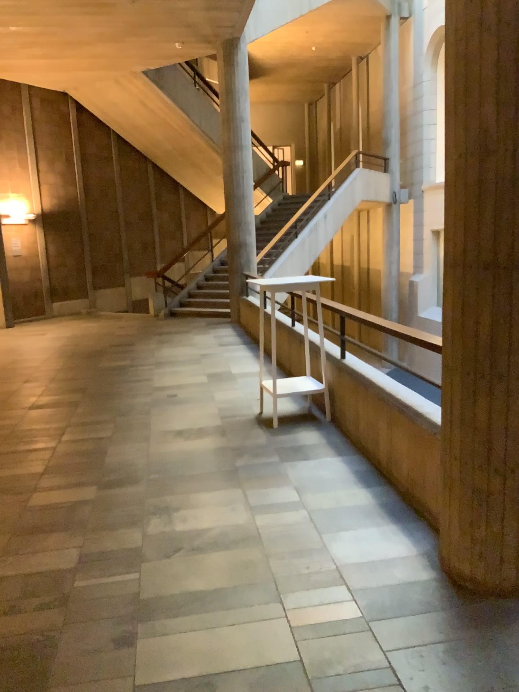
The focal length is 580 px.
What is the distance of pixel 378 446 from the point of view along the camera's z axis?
381cm

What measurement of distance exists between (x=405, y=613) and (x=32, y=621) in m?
1.52

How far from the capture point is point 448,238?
7.59 ft

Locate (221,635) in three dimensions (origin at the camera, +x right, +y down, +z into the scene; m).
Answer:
(-0.14, 1.16, 2.26)

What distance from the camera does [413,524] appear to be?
3.03 metres

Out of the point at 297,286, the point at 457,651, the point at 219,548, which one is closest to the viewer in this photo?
the point at 457,651

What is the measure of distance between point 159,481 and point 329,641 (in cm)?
177

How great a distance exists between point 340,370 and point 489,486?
2310 millimetres

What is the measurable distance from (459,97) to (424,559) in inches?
79.5

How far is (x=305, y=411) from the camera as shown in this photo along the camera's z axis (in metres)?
4.84

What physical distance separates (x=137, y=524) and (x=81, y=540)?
12.0 inches

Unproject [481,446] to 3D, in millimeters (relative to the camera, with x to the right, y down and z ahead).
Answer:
(906, 437, 2350)

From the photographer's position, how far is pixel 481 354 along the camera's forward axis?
2.28 metres

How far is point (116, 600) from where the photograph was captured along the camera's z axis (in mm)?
2486

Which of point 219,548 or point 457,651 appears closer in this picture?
point 457,651

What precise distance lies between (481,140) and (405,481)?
77.2 inches

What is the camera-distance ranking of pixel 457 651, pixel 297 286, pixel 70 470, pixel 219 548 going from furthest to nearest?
pixel 297 286 → pixel 70 470 → pixel 219 548 → pixel 457 651

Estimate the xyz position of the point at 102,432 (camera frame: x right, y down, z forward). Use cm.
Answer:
(-126, 76, 468)

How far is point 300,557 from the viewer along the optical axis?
276cm

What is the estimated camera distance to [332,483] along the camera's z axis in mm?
3564

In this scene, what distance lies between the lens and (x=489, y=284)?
7.31 feet

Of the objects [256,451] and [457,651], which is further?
[256,451]
